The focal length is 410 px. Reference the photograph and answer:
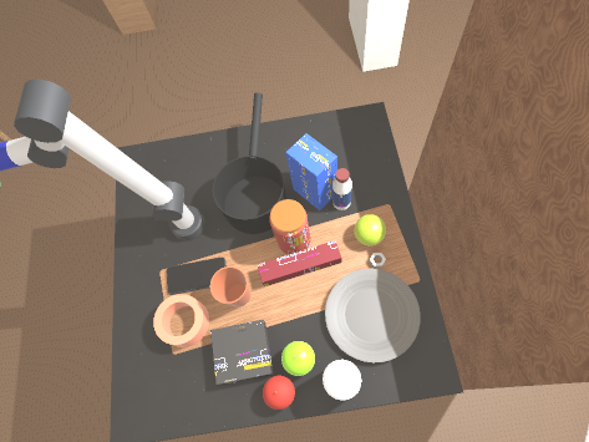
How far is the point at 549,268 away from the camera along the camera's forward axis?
765mm

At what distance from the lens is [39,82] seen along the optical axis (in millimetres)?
630

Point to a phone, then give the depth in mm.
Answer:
(192, 275), 995 mm

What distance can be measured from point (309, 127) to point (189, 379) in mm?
705

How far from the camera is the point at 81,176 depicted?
2.047m

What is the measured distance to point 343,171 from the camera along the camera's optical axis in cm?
92.0

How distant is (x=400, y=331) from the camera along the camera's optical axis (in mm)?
896

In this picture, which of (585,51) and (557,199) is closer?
(585,51)

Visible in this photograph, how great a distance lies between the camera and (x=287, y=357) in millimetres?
848

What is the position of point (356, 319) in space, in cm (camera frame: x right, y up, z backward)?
(14.0, -22.2, -92.0)

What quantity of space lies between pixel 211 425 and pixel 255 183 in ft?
1.901

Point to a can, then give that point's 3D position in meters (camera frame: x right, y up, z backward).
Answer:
(341, 380), at (0.090, -0.304, -0.774)

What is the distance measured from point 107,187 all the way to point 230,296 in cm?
132.1

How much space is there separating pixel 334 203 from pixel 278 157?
21.0cm

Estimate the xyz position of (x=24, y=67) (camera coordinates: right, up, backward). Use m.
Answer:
(-1.504, 0.849, -2.373)

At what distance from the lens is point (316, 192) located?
95.5cm

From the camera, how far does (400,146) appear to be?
194.5 centimetres

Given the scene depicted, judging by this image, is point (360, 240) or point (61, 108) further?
point (360, 240)

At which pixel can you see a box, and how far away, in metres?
[299, 263], 0.949 metres
